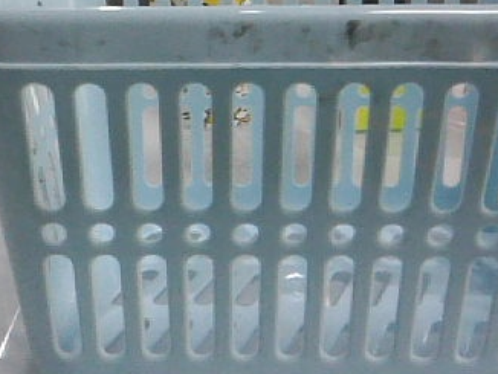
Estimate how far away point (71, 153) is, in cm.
28.1
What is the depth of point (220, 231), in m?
0.296
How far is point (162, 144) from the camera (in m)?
0.280
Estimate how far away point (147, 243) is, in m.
0.300
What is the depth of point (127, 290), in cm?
31.0
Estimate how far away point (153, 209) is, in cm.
29.3
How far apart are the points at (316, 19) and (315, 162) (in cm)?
6.2
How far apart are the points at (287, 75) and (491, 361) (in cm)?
15.9
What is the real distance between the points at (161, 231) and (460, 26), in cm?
13.5
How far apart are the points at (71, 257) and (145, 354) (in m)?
0.057
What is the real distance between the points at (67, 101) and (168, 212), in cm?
5.8
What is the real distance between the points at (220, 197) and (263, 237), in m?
0.024
